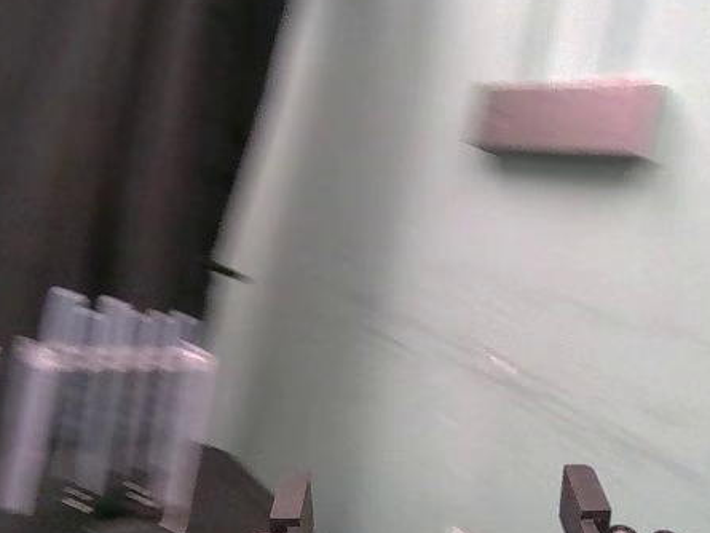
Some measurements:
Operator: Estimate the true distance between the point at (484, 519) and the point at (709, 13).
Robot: 75.4 centimeters
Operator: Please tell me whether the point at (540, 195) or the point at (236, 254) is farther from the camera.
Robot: the point at (236, 254)
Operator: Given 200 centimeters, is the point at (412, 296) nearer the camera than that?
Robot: yes
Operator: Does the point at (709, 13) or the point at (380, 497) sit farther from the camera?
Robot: the point at (380, 497)
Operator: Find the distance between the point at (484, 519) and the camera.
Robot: 94.2 centimeters
